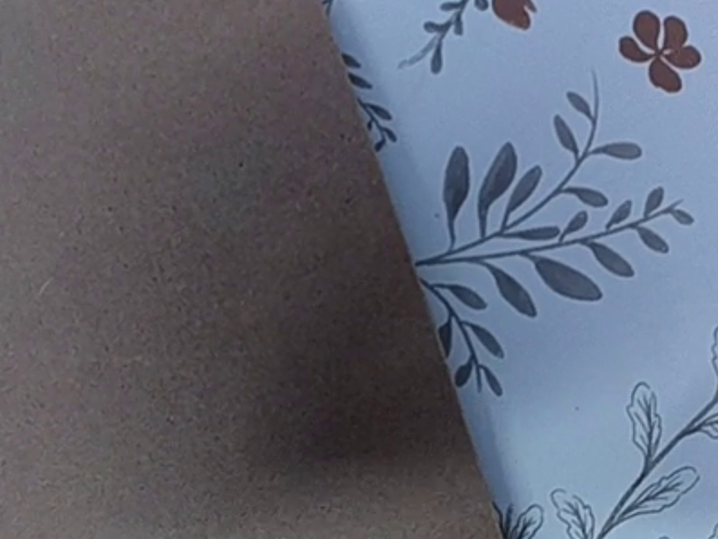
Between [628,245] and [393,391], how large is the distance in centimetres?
5.3

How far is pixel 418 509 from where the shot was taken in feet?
0.375

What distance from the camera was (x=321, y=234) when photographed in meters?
0.121

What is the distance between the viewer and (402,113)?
0.397ft

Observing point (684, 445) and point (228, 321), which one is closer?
point (684, 445)

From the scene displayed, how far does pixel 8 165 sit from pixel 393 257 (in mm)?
108

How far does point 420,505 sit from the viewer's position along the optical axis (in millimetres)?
114

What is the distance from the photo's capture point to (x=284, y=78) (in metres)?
0.126

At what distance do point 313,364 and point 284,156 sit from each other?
0.043 meters

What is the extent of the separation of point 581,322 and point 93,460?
11.4cm

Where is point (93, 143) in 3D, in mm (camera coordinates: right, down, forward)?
(-64, -31, 139)

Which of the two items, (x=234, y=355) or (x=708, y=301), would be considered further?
(x=234, y=355)

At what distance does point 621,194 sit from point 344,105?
0.187ft

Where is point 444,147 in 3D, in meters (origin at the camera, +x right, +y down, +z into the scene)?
(0.016, -0.024, 0.118)

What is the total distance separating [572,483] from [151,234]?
0.338 ft

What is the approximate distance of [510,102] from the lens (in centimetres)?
11.6

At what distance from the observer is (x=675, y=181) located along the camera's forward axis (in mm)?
107

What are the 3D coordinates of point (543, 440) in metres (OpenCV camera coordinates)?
(0.035, 0.032, 0.111)

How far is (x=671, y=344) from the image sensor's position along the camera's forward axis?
4.18 inches

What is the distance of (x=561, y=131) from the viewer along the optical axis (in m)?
0.113
